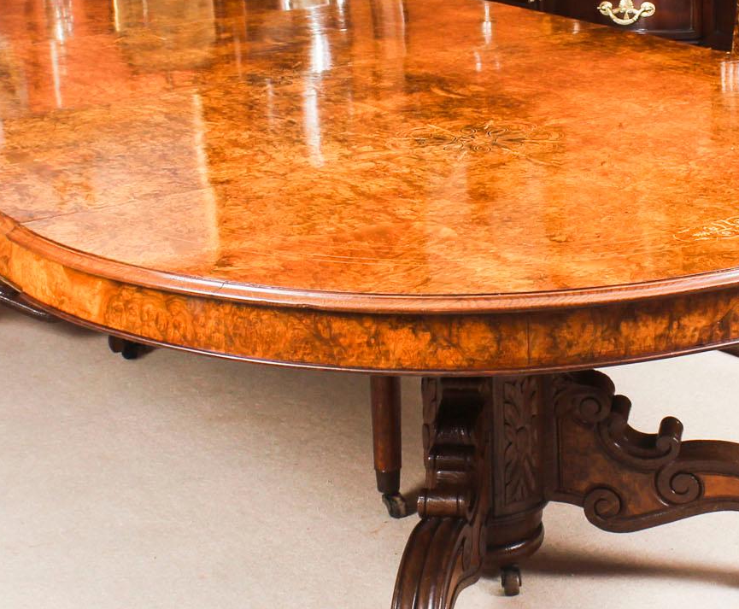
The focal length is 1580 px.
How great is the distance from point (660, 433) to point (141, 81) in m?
1.17

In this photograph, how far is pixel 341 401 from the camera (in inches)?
148

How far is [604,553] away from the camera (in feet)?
9.99

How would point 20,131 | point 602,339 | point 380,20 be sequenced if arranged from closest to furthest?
point 602,339 → point 20,131 → point 380,20

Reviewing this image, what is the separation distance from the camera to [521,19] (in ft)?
11.4

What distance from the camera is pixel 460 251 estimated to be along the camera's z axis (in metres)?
2.05

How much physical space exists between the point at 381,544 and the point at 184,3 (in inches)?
55.2

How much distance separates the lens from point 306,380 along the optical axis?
3.90m

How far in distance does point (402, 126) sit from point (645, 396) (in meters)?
1.36

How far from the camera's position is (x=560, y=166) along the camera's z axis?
241cm

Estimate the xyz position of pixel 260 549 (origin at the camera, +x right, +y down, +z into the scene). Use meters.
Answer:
(-0.21, 0.47, 3.11)

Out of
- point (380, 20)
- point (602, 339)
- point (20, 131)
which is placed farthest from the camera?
point (380, 20)

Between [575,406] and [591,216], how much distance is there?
2.27 feet

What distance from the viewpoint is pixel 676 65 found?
3027 millimetres

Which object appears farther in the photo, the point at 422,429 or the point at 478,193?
the point at 422,429

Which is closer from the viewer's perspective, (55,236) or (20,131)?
(55,236)

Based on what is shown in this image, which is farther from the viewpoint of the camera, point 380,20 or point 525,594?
point 380,20

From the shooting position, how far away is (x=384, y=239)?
211 cm

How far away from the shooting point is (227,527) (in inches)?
126

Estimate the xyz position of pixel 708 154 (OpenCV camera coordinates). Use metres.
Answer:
(0.53, -0.23, 2.44)

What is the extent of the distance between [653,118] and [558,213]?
54cm

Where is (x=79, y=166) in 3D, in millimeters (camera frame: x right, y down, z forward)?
(-445, -213, 2454)

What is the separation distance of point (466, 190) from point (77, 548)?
1.27 m
